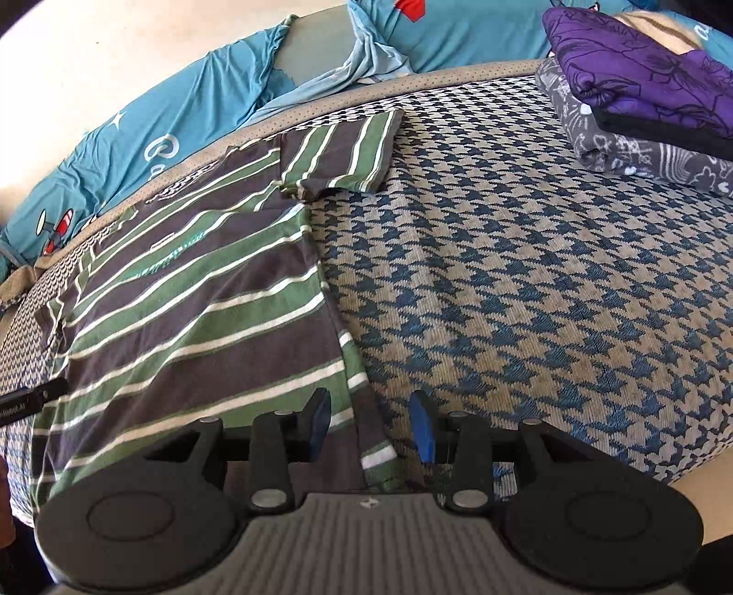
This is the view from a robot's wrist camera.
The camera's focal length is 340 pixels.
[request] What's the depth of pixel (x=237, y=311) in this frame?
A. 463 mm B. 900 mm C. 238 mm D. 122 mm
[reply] C
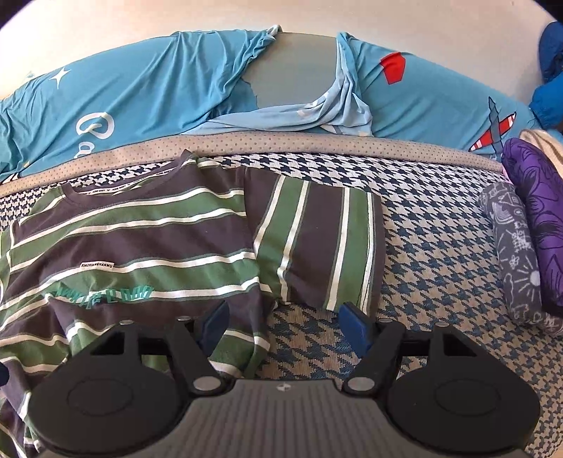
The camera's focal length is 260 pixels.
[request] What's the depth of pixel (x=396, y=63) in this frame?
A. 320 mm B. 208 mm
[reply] A
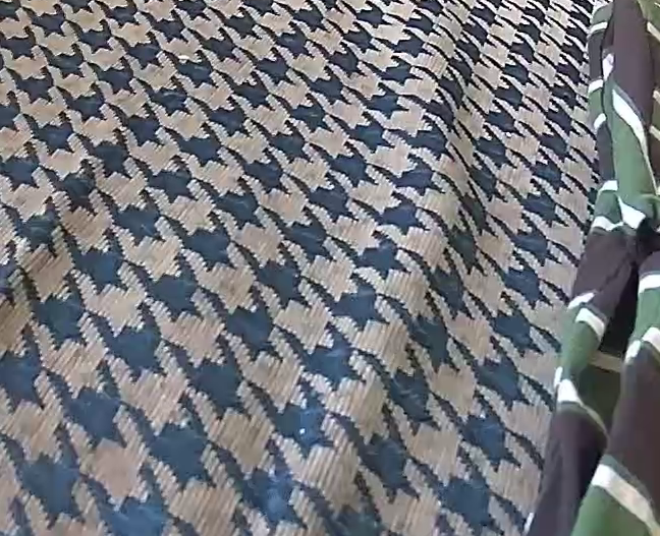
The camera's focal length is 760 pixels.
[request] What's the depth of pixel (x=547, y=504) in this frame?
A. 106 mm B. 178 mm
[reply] B
